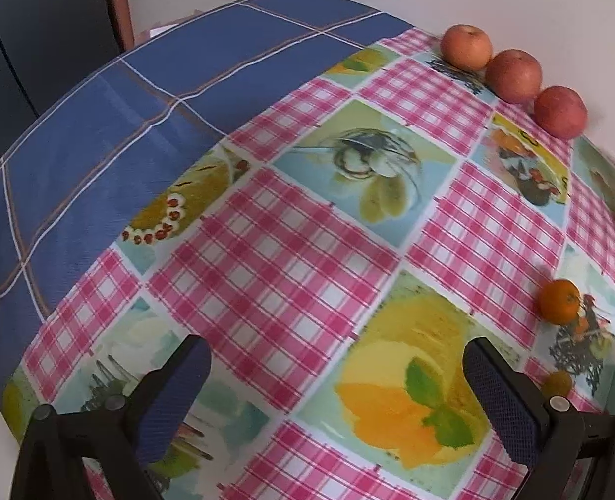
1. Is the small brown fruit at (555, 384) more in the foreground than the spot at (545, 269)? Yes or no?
Yes
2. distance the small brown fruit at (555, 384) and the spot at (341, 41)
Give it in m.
0.42 m
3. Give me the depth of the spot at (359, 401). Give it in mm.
159 mm
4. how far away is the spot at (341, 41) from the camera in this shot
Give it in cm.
32 cm
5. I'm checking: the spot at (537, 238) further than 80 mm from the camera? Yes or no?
Yes
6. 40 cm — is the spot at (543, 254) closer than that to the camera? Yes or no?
Yes
